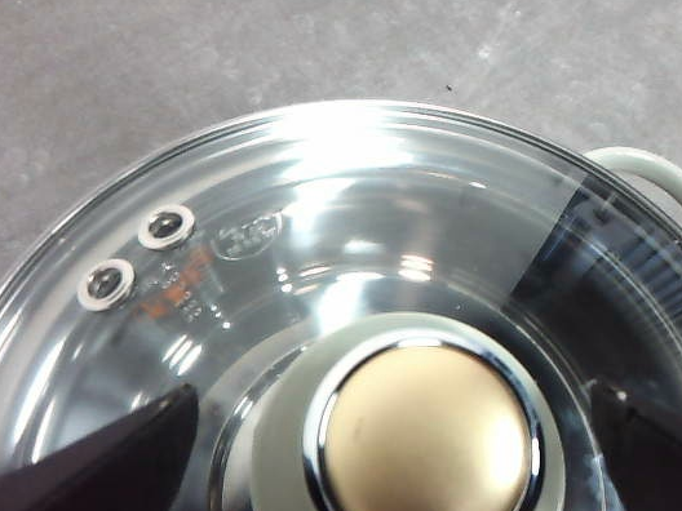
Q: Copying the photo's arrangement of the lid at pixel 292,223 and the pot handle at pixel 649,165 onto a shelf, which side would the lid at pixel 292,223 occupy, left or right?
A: Left
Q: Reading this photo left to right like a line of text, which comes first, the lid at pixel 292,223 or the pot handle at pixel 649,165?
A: The lid
